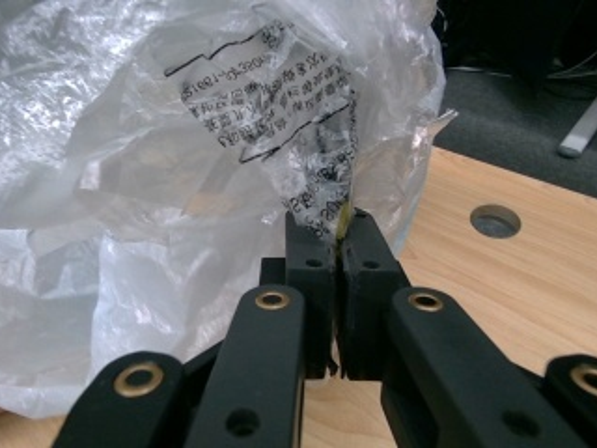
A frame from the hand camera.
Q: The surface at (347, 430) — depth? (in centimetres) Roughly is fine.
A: approx. 31 centimetres
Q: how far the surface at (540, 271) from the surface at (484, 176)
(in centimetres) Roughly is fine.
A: approx. 14 centimetres
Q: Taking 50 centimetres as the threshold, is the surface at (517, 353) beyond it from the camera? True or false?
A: false
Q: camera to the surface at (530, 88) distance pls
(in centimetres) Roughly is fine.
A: approx. 167 centimetres
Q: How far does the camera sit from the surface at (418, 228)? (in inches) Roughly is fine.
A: approx. 17 inches
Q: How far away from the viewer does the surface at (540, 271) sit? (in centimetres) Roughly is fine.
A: approx. 38 centimetres
